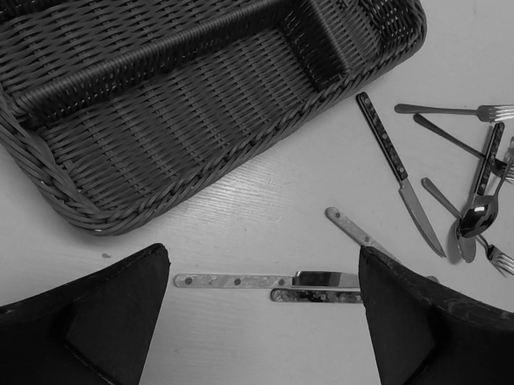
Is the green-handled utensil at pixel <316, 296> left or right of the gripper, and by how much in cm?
Right by 4.9 cm
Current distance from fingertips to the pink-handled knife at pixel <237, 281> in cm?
18.9 cm
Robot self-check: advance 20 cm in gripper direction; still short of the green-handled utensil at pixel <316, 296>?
No
